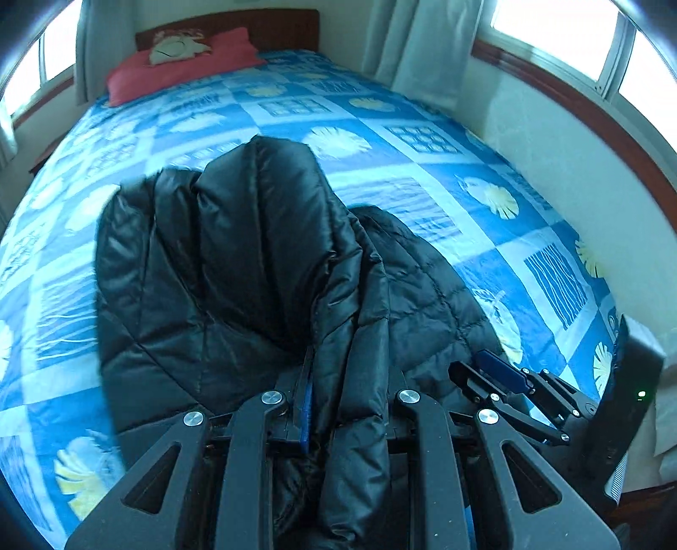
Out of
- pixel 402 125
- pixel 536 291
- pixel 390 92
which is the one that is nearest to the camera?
pixel 536 291

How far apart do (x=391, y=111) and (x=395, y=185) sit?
1.384 feet

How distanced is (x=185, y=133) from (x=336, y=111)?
386 mm

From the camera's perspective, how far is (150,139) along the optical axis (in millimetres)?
415

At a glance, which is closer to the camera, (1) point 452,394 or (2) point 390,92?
(1) point 452,394

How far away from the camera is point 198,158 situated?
1.256 ft

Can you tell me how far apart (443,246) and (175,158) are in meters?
0.50

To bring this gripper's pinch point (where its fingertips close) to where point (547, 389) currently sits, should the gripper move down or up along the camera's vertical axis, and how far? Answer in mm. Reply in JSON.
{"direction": "down", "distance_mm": 51}

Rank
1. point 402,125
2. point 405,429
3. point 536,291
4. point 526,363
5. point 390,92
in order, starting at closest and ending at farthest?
point 405,429
point 526,363
point 536,291
point 402,125
point 390,92

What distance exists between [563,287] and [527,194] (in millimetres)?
291

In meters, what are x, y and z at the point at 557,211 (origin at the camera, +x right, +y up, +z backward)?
(0.598, 0.197, -0.515)

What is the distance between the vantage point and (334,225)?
13.4 centimetres

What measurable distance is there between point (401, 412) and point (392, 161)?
0.48 metres

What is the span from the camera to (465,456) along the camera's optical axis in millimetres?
57

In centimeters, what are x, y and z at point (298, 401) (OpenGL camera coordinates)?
(-1.5, -3.9, -7.7)

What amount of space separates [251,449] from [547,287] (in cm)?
48.1

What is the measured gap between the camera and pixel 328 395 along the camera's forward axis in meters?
0.08

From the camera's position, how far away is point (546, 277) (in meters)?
0.36

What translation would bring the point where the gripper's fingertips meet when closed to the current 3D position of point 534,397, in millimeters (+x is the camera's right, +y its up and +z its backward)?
(153, -58, -19)

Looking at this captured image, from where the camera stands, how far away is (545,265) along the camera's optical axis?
37.7cm

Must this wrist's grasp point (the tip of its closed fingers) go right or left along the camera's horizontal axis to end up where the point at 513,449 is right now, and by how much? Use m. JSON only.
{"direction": "right", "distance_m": 0.046}

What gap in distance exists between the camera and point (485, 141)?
0.64 m

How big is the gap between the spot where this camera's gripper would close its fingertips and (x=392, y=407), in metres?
0.06

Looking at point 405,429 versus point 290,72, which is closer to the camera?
point 405,429

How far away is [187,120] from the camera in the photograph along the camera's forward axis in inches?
18.82

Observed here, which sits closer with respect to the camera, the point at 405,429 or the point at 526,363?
the point at 405,429

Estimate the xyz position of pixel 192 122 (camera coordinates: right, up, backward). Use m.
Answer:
(-0.384, 0.405, -0.473)
